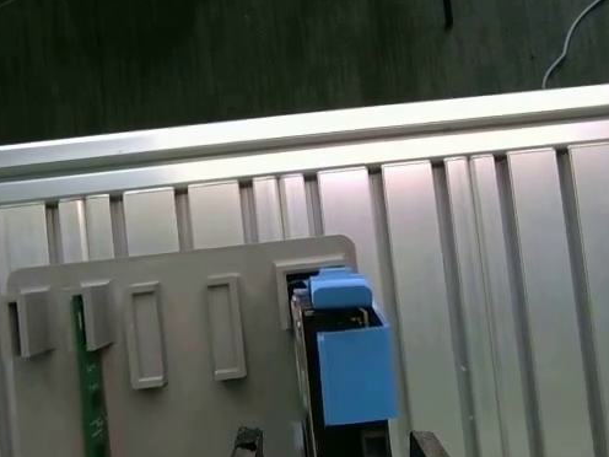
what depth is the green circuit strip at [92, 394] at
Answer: 263 mm
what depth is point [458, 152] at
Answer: 301 mm
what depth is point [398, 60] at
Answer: 1146 mm
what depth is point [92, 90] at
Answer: 1120 mm
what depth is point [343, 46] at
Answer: 1145 mm
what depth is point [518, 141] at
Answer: 303 mm
